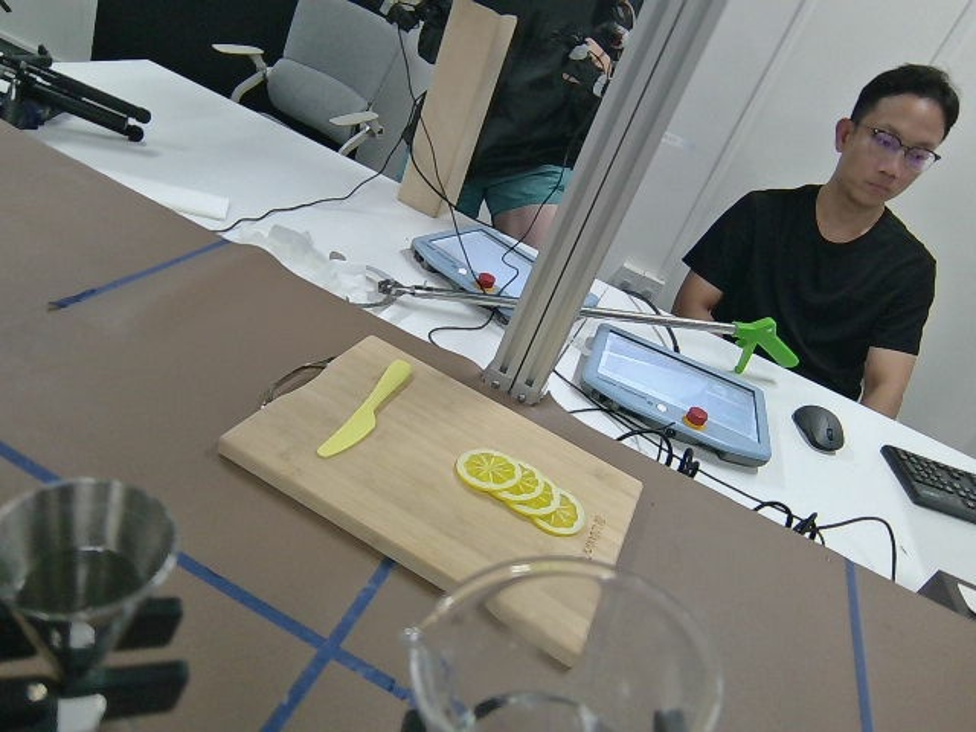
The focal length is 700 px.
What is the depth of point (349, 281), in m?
1.065
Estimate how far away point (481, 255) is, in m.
1.270
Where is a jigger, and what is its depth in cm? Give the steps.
Pixel: (66, 578)
Edge pixels: (34, 491), (132, 619)
Apparent size = √((132 − 34)² + (619 − 491)²) = 161 px
Real size ≈ 5.9 cm
Distance from the camera = focal length × real size / apparent size = 700 × 5.9 / 161 = 25.7 cm
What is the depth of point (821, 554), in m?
0.744
